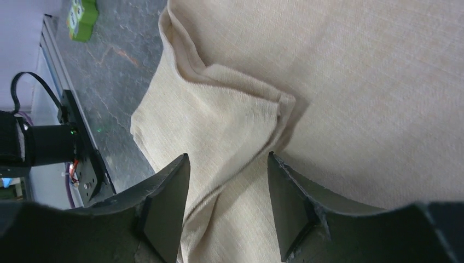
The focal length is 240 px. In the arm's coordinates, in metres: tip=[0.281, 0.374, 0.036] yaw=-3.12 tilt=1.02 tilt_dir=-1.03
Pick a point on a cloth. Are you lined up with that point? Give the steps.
Cloth: at (321, 80)
Where the gripper would land if lowered straight down: (242, 156)
Offset right in the picture ≈ 0.049 m
Offset up in the picture ≈ 0.047 m
Picture right, in the arm's axes = (cos(yaw), sin(yaw)) = (cos(-3.12), sin(-3.12)) = (-1.000, -0.022)
Picture up, in the arm's axes = (-sin(yaw), cos(yaw)) = (0.022, -1.000)
Move = offset right · picture right + offset up · picture up = 0.049 · (-1.000, -0.022) + 0.047 · (0.022, -1.000) = (-0.048, -0.048) m
New position = tip + move = (0.281, 0.374) + (-0.048, -0.048) = (0.233, 0.326) m
Distance to move = √((-0.048)² + (-0.048)²) = 0.068 m
Lined up (within 0.02 m)? 0.068 ≥ 0.02, so no
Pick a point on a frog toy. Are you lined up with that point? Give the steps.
Frog toy: at (82, 16)
Where the gripper would land if lowered straight down: (242, 156)
Offset right in the picture ≈ -0.274 m
Offset up in the picture ≈ 0.167 m
Picture right, in the arm's axes = (cos(yaw), sin(yaw)) = (cos(-3.12), sin(-3.12)) = (-1.000, -0.022)
Picture up, in the arm's axes = (-sin(yaw), cos(yaw)) = (0.022, -1.000)
Move = offset right · picture right + offset up · picture up = -0.274 · (-1.000, -0.022) + 0.167 · (0.022, -1.000) = (0.278, -0.161) m
New position = tip + move = (0.281, 0.374) + (0.278, -0.161) = (0.559, 0.213) m
Distance to move = √(0.278² + (-0.161)²) = 0.321 m
Lined up (within 0.02 m)? 0.321 ≥ 0.02, so no
